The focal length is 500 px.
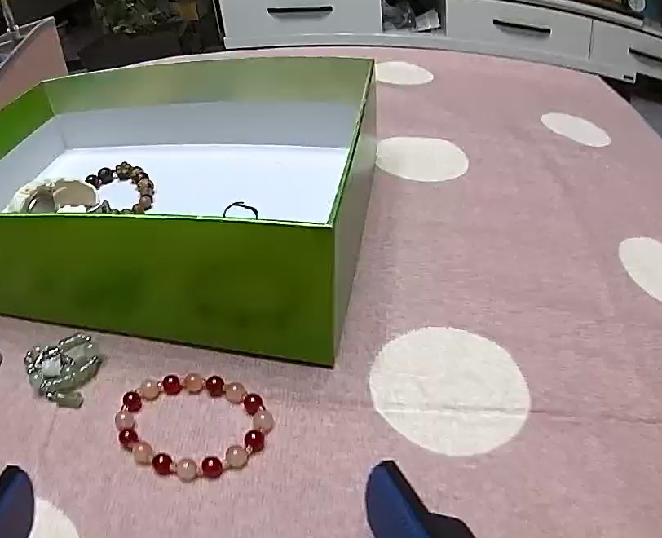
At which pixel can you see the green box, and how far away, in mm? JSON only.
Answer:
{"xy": [128, 289], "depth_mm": 207}

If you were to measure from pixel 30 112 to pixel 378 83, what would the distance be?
0.333 meters

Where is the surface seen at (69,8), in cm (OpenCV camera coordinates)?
(-178.8, -205.1, 304.5)

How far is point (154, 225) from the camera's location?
0.592 ft

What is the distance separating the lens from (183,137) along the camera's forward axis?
0.383 metres

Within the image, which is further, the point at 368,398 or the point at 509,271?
the point at 509,271

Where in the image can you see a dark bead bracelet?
(121, 187)

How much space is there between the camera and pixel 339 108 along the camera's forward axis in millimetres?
350

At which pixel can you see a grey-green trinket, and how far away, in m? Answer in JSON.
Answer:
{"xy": [60, 367], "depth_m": 0.204}

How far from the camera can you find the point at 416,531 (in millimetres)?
85

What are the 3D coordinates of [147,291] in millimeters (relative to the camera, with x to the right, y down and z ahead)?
(-78, 9, 205)

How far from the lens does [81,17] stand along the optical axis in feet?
10.435

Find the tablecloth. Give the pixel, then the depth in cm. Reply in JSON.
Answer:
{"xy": [536, 265], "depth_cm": 27.5}

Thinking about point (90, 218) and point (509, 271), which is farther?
point (509, 271)

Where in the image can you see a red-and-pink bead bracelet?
(193,425)

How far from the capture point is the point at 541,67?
1.815 ft

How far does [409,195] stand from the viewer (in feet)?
1.075

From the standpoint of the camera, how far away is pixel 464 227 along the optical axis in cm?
30.1

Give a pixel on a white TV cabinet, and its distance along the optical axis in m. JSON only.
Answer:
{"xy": [454, 16], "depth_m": 1.685}

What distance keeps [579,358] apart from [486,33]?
1.828 m

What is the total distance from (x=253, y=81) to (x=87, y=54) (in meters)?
1.703

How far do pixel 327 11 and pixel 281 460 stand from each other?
184.5 centimetres

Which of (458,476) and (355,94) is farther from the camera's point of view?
(355,94)
